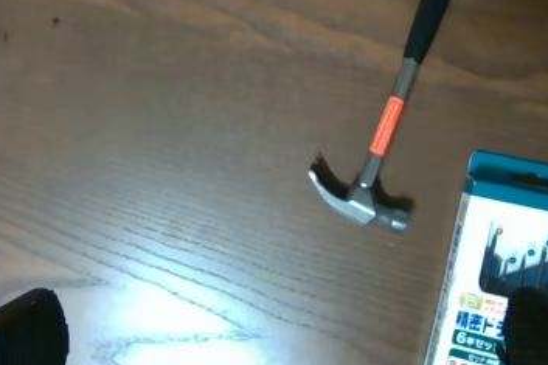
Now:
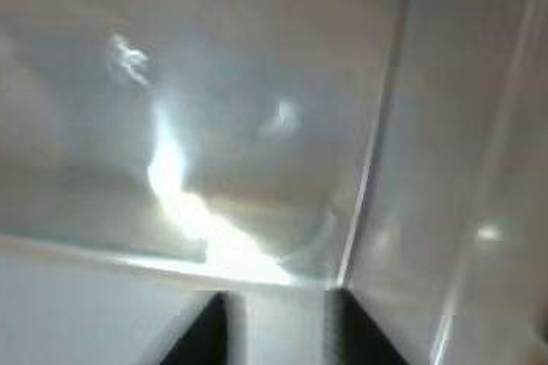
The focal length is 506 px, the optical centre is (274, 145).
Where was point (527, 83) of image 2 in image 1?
[312, 28]
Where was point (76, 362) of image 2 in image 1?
[33, 215]
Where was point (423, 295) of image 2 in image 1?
[260, 164]
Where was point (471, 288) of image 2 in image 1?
[289, 159]
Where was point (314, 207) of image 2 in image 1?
[196, 100]
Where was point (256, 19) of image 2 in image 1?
out of view
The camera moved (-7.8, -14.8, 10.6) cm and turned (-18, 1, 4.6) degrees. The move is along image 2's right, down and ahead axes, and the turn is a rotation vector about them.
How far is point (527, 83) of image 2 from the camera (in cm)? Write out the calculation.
Match in image 1: (312, 28)
Lens distortion: small
Without the rotation = (312, 28) rotated by (18, -1, -4.6) degrees = (290, -162)
Disparity in y = -162 - 83 = -245 px
Pixels from centre = -162 - 145 = -307 px
Depth = (focal length × move down - pixels from centre × move ahead) / disparity = (506 × (-14.8) - (-307) × 10.6) / (-245) = (-7488.8 - (-3254.2)) / (-245) = -4234.6 / (-245) = 17.3 cm
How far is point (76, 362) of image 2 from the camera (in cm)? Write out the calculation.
Match in image 1: (33, 215)
Lens distortion: small
Without the rotation = (33, 215) rotated by (18, -1, -4.6) degrees = (22, 75)
Disparity in y = 75 - 362 = -287 px
Pixels from centre = 75 - 145 = -70 px
Depth = (focal length × move down - pixels from centre × move ahead) / disparity = (506 × (-14.8) - (-70) × 10.6) / (-287) = (-7488.8 - (-742)) / (-287) = -6746.8 / (-287) = 23.5 cm
